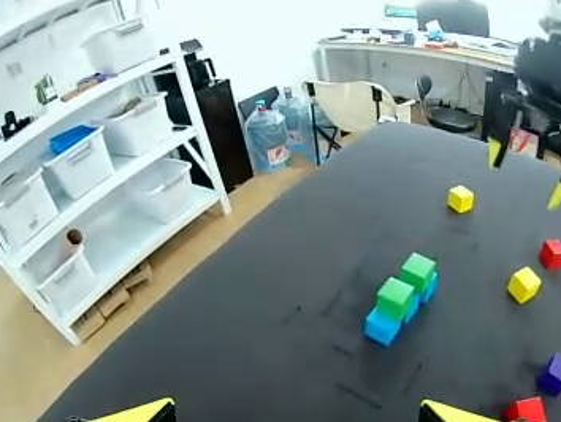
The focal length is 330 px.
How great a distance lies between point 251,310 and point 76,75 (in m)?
1.716

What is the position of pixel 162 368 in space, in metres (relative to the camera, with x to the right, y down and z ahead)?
(-0.148, 0.186, 0.356)

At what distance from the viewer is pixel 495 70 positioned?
5.918ft

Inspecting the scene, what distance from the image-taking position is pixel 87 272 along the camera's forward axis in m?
1.354

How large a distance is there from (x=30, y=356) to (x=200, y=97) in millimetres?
1690

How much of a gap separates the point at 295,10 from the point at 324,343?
2.705 meters

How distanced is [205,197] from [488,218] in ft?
5.109

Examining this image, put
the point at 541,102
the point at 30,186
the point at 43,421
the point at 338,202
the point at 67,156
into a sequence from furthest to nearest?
the point at 67,156, the point at 30,186, the point at 338,202, the point at 43,421, the point at 541,102

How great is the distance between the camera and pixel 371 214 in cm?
52.5

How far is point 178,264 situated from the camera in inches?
65.15

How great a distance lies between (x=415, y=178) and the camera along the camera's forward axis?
0.594 metres

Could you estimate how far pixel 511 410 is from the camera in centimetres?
21.9

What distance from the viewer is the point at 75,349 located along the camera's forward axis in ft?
4.291

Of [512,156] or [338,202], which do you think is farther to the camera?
[512,156]

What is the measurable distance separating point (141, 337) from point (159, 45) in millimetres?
1348

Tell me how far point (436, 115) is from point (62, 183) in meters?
2.079

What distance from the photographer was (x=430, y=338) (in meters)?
0.326

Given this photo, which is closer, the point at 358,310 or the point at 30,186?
the point at 358,310

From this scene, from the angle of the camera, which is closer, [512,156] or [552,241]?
[552,241]

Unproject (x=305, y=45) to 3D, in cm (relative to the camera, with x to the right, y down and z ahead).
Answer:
(18.3, -140.2, 255.0)

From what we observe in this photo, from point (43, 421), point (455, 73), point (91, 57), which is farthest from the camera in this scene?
point (455, 73)

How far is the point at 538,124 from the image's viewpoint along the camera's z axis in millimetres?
1759

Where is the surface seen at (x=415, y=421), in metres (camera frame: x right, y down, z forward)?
(0.131, 0.195, 0.253)
